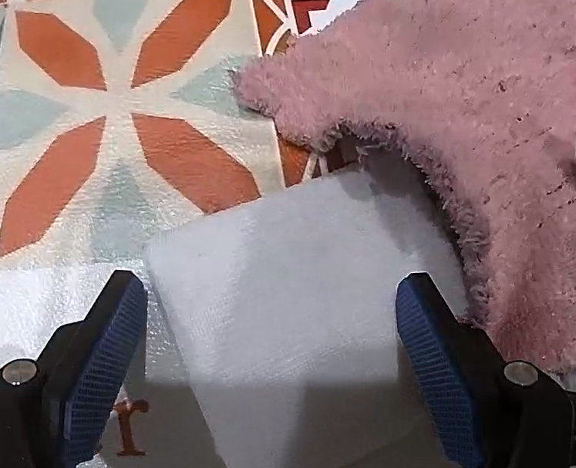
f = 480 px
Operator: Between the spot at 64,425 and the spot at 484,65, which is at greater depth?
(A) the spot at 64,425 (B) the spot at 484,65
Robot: B
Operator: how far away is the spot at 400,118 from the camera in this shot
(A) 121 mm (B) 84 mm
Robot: A
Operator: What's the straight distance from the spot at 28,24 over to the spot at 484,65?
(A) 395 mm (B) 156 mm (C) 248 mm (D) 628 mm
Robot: B
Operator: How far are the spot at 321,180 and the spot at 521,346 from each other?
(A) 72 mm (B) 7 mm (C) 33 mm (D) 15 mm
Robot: A
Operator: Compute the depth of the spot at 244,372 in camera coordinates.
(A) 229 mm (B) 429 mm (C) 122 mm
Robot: C
